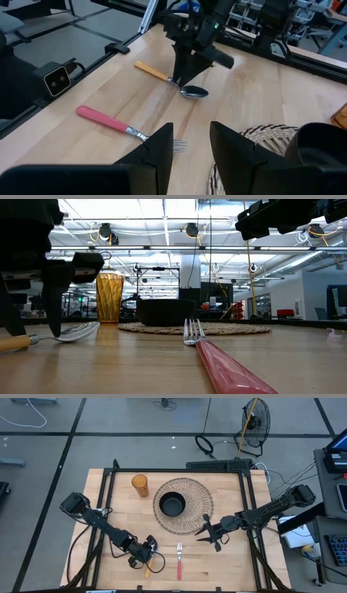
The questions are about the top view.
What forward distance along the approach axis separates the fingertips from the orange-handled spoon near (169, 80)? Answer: 29.3 centimetres
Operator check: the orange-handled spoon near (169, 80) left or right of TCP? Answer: left
